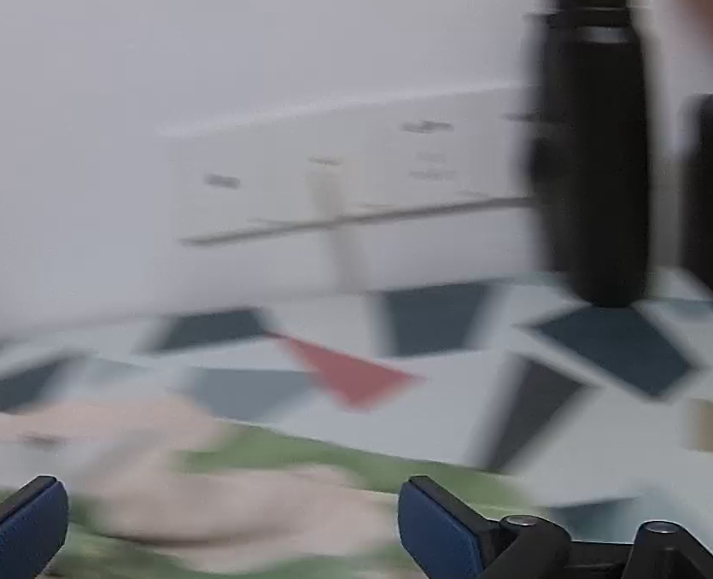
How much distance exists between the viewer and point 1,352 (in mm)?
539

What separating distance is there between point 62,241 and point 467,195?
371 millimetres

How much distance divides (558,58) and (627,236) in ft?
0.46

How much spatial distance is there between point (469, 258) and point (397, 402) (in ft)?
0.69

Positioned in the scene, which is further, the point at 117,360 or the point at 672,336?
the point at 117,360

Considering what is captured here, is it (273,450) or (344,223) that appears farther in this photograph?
(344,223)

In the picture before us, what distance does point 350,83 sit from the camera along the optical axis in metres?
0.51

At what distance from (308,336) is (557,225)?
0.22 metres

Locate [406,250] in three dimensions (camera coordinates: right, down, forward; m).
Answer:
(0.044, -0.034, 0.559)

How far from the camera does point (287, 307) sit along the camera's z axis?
21.59 inches

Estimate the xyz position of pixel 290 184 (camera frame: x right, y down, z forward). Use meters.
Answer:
(-0.054, -0.090, 0.536)

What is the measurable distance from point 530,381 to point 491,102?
0.24 metres

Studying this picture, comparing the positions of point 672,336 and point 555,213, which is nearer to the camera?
point 672,336

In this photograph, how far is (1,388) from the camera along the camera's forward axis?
0.47 m

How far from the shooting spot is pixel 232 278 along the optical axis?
56.6 cm

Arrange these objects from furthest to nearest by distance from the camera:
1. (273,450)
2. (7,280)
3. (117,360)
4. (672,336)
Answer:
(7,280) > (117,360) > (672,336) > (273,450)

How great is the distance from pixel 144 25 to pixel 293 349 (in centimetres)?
29.9

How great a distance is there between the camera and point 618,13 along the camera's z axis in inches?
15.52

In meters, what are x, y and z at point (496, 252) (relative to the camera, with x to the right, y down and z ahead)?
(0.126, -0.034, 0.561)

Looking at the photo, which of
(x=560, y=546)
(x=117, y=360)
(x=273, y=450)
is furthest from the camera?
(x=117, y=360)

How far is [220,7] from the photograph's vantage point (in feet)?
1.59

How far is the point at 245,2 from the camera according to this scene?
484 millimetres

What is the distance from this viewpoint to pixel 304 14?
49.0 centimetres
